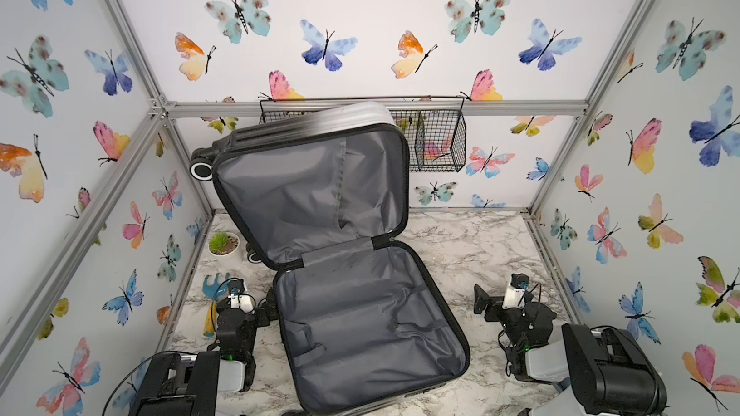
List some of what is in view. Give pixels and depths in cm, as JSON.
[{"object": "black white space suitcase", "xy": [364, 316], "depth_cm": 94.9}]
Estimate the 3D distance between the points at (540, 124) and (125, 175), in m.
1.122
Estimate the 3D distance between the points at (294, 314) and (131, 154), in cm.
56.3
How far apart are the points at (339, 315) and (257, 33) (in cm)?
74.4
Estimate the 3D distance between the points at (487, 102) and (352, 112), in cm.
46.6
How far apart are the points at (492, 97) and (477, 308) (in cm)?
58.4
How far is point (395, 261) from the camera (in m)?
1.020
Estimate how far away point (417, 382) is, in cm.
75.8
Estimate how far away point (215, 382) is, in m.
0.491
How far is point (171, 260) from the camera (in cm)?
105.8
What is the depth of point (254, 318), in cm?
81.1
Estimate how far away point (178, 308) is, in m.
1.044
